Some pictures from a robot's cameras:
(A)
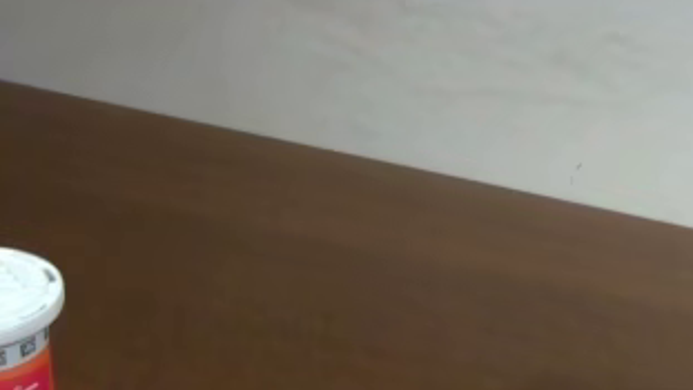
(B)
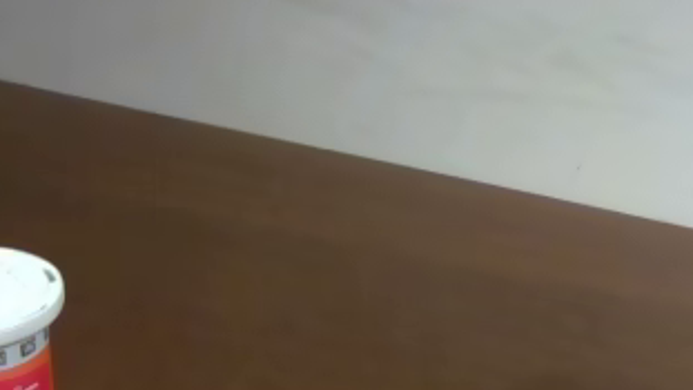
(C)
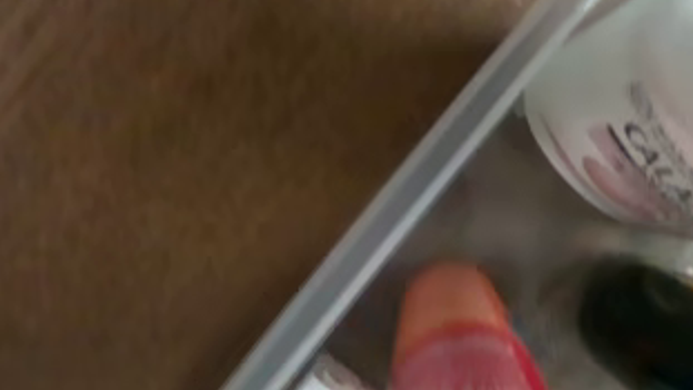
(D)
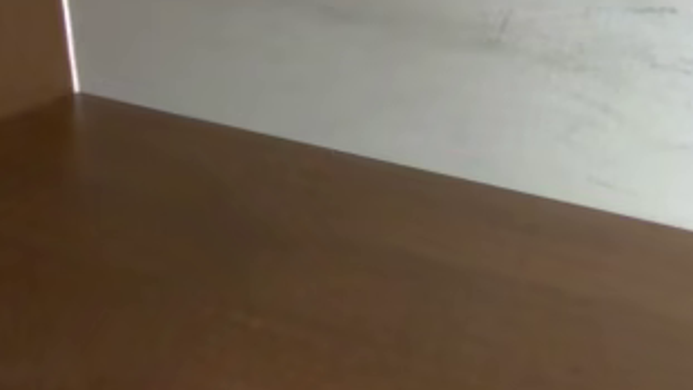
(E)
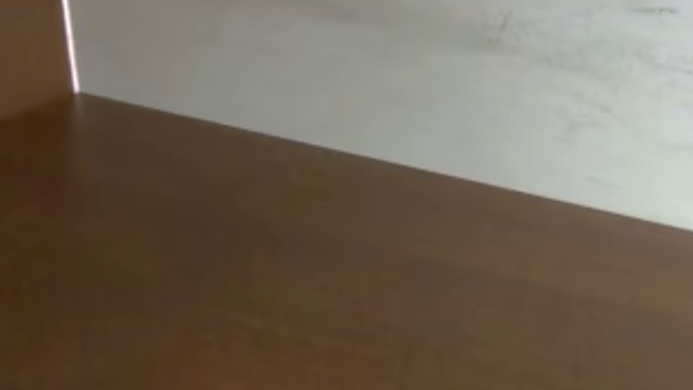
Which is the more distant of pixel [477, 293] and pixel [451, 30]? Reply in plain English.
Probably pixel [451, 30].
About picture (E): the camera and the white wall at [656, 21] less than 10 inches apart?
nope
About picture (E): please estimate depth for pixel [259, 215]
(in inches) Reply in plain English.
It's 22.1 inches away.
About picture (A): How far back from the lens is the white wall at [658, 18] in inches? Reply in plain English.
Depth: 21.8 inches.
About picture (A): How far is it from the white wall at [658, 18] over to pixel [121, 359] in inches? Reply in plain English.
I get 17.9 inches.
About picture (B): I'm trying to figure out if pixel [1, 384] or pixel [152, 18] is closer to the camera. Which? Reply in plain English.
Pixel [1, 384] is nearer.
